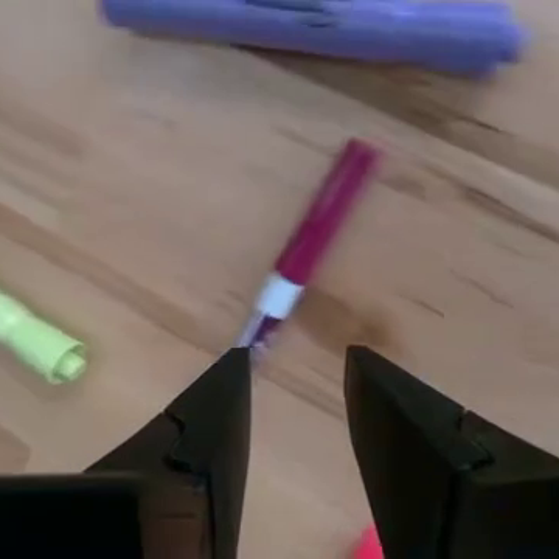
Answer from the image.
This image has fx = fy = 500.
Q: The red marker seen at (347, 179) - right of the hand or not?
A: yes
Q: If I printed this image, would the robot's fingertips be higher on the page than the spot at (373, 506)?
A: Yes.
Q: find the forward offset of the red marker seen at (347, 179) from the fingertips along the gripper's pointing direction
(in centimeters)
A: Roughly 5 centimeters ahead of the tips.
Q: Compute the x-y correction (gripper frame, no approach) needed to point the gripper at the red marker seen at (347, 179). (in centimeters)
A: Shift 2 centimeters to the right and 3 centimeters up.
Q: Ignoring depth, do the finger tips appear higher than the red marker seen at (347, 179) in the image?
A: No.
